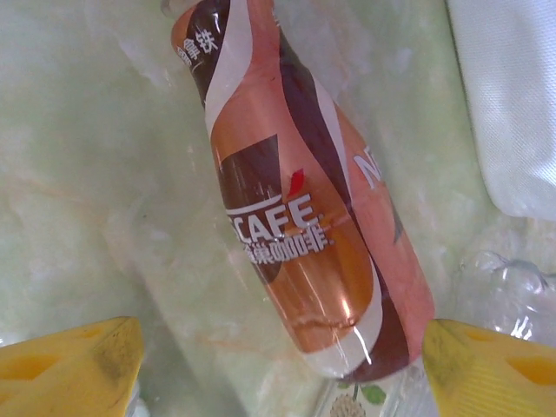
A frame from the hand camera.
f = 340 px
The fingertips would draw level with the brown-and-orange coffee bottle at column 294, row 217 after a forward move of 2.1 cm.
